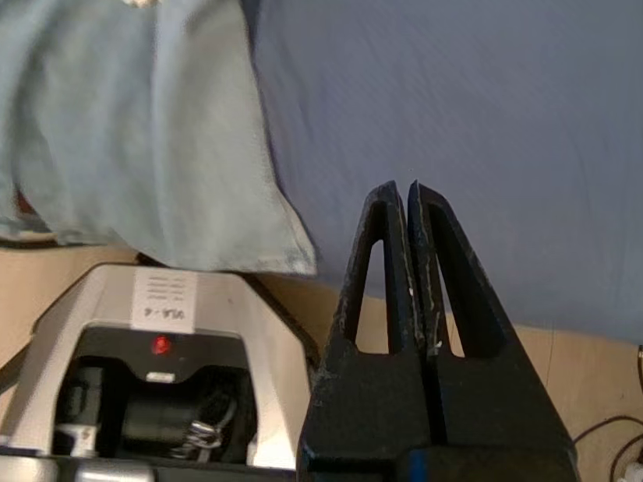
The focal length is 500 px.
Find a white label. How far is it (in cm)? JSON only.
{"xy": [164, 290], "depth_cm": 88.2}
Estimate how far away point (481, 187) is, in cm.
42.4
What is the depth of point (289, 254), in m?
0.449
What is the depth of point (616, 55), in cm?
41.3
